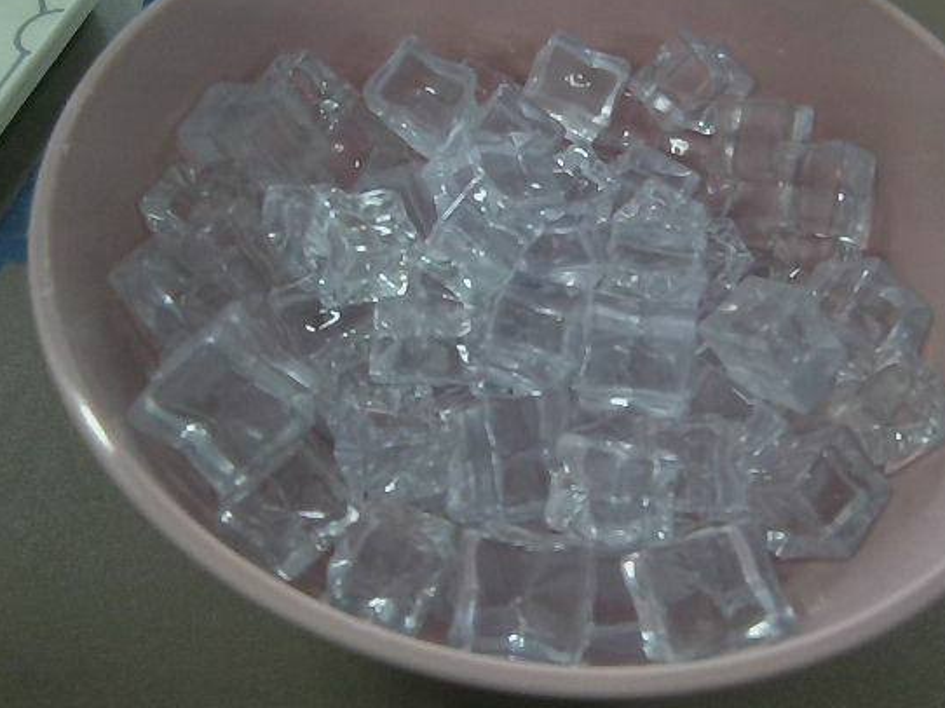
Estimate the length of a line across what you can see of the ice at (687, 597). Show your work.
True size ≈ 2.7 cm
Edges: (637, 611), (775, 574)
Apparent size = √((775 - 637)² + (611 - 574)²) = 143 px
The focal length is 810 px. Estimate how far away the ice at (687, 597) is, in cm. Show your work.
Distance = focal length · true size / apparent size = 810 · 2.7 / 143 = 15.3 cm
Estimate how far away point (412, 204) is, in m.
0.20
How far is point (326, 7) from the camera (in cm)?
21.1
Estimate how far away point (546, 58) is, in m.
0.23
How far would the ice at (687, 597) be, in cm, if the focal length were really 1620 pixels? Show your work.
Distance = focal length · true size / apparent size = 1620 · 2.7 / 143 = 30.6 cm
